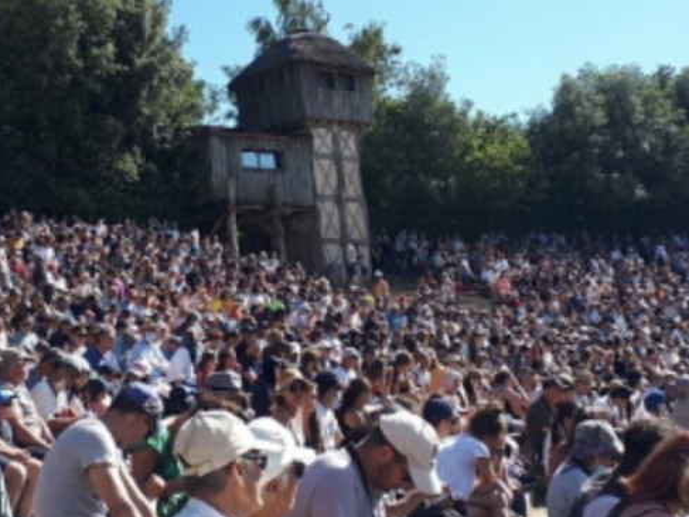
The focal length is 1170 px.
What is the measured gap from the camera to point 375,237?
134ft

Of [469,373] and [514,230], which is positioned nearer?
[469,373]

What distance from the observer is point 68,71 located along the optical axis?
30845 millimetres

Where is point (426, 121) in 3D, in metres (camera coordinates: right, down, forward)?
(3.02, -5.06, 43.42)

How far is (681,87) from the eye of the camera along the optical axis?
51948 millimetres

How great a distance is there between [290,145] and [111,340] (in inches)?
902

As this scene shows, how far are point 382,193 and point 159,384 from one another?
3013 cm

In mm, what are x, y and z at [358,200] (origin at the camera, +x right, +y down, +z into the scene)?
(455, -1887, 38152)

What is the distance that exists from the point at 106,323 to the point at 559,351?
8.85 metres

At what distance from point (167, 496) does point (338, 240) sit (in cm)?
3067

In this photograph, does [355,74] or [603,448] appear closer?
[603,448]

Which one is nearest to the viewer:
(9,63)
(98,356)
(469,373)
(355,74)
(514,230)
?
(98,356)

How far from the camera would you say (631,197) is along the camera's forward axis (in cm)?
4530

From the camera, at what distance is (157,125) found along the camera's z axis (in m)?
33.3

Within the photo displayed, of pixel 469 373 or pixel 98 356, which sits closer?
pixel 98 356

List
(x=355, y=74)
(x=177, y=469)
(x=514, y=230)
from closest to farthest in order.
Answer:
(x=177, y=469)
(x=355, y=74)
(x=514, y=230)

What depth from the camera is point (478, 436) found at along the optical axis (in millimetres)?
8136

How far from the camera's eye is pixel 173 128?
33922 millimetres

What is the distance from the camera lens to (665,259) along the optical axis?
42.2 m

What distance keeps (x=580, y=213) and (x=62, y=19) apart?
23.1m

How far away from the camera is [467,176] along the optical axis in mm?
44042

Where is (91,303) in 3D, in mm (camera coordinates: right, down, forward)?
(-3954, 706, 18060)

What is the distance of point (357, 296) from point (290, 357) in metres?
14.8
